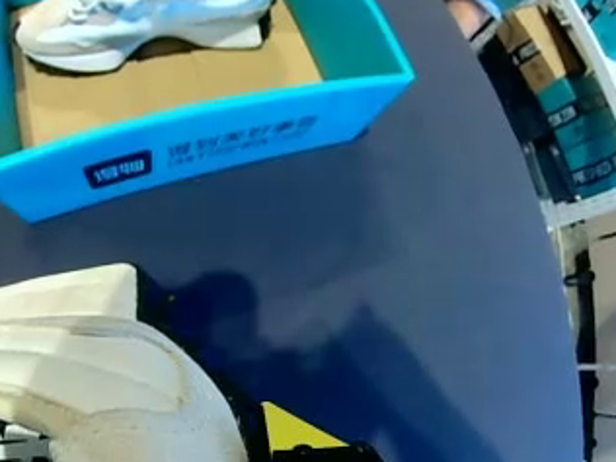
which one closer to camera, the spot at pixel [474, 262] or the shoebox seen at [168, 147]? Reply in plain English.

The nearer to the camera, of the spot at pixel [474, 262] and the shoebox seen at [168, 147], is the shoebox seen at [168, 147].

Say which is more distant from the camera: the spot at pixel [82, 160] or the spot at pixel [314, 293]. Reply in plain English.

Of the spot at pixel [82, 160] and the spot at pixel [314, 293], the more distant from the viewpoint is the spot at pixel [314, 293].

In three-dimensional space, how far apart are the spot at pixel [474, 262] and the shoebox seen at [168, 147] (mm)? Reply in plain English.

In the real scene, the spot at pixel [474, 262] and the shoebox seen at [168, 147] are separated by 399 mm, point to point.

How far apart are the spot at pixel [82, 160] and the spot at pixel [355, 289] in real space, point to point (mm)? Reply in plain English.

The segment joining the spot at pixel [82, 160] and the spot at pixel [355, 289] has a length of 300 mm.

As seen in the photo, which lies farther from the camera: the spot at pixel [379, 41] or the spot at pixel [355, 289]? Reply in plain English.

Checking the spot at pixel [379, 41] against the spot at pixel [355, 289], the farther from the camera turns out to be the spot at pixel [355, 289].

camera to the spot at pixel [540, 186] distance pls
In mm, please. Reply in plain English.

In this image, the depth of the spot at pixel [540, 186] is roughly 1425 mm.

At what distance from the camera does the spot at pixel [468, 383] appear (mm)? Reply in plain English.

The depth of the spot at pixel [468, 383] is 468 mm.

